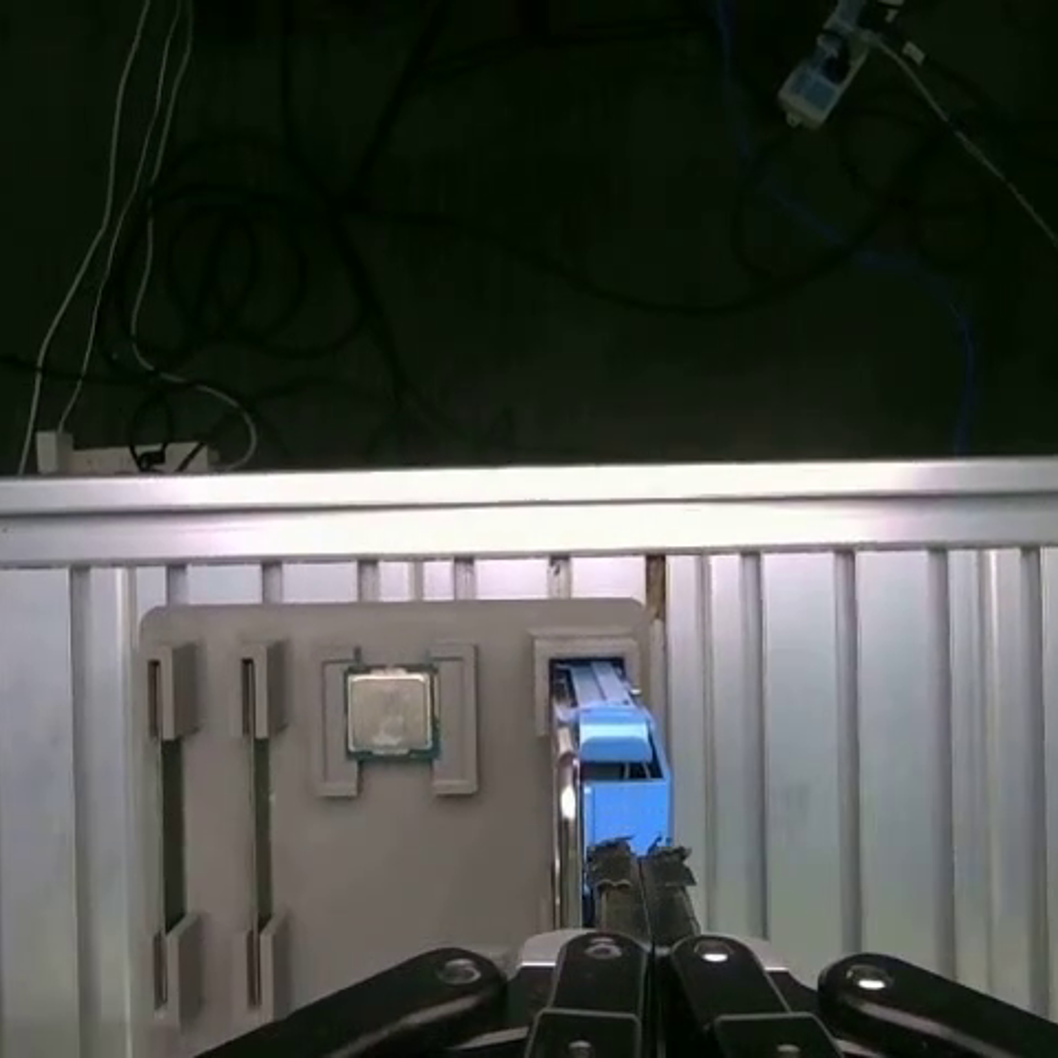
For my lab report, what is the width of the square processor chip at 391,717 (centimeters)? 3.4 centimeters
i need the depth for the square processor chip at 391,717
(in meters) 0.341 meters
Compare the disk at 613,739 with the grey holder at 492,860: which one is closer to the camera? The disk
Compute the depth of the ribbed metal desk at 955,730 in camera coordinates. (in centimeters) 36.5 centimeters
